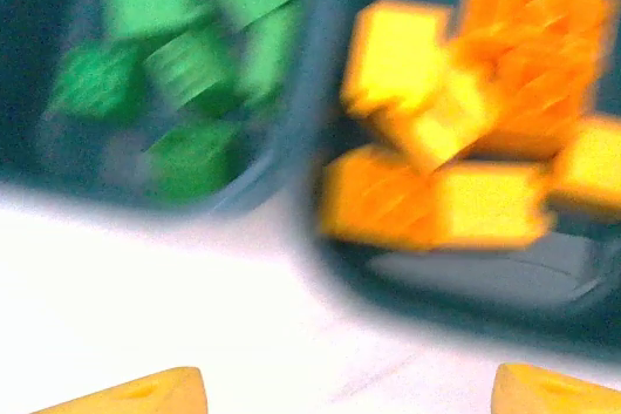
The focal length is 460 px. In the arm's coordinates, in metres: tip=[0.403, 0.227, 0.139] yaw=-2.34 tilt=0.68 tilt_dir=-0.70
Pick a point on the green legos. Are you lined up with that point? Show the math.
Green legos: pixel (181, 62)
Spot straight below the gripper: (361, 348)
Offset right in the picture ~ -0.081 m
Offset up in the picture ~ 0.130 m
Picture right, in the arm's axes = (cos(yaw), sin(yaw)) = (cos(-2.34), sin(-2.34)) = (-0.696, -0.718)
Picture up, in the arm's axes = (-sin(yaw), cos(yaw)) = (0.718, -0.696)
Move = offset right * picture right + offset up * picture up = -0.081 * (-0.696, -0.718) + 0.130 * (0.718, -0.696) = (0.150, -0.032) m
Target = tip + move = (0.403, 0.227) + (0.150, -0.032) = (0.553, 0.195) m
Distance to move = sqrt(0.150**2 + (-0.032)**2) = 0.153 m
Lined up (within 0.02 m)? 0.153 >= 0.02, so no
